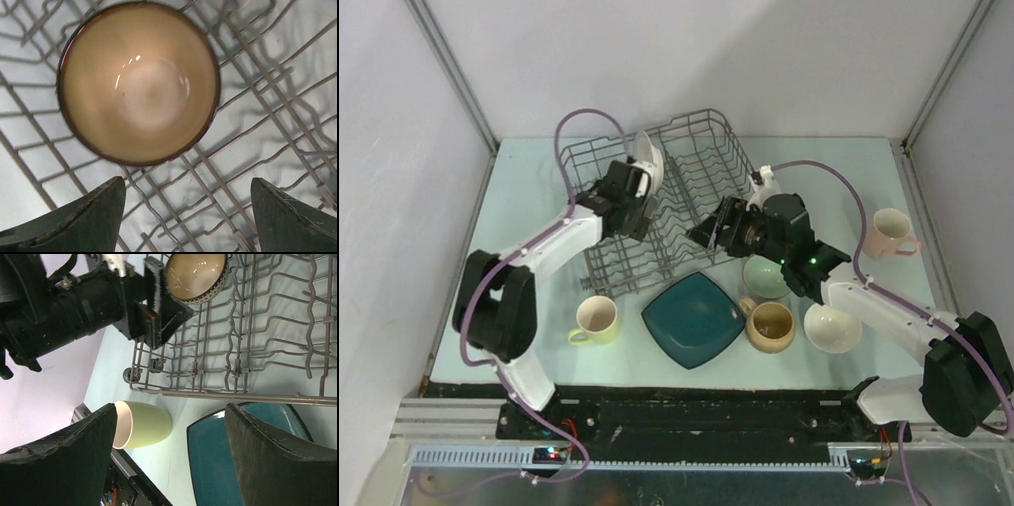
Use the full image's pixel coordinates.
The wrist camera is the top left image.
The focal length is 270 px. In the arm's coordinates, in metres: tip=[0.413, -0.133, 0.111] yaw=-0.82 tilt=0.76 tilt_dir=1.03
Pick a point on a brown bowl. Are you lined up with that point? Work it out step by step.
Brown bowl: pixel (138, 81)
Going straight down, the gripper lands at: (213, 152)
Error right in the image ≈ -0.065 m
Error up in the image ≈ 0.064 m
Image right, in the arm's axes = (cos(yaw), sin(yaw)) = (cos(-0.82), sin(-0.82)) = (0.682, -0.731)
Image up, in the arm's axes = (-sin(yaw), cos(yaw)) = (0.731, 0.682)
Move = error right × image right + error up × image up = -0.065 × (0.682, -0.731) + 0.064 × (0.731, 0.682) = (0.002, 0.091) m
New position = tip + move = (0.413, -0.133) + (0.002, 0.091) = (0.415, -0.042) m
Distance to move = √(0.002² + 0.091²) = 0.091 m
Lined up (within 0.02 m)? 0.091 ≥ 0.02, so no
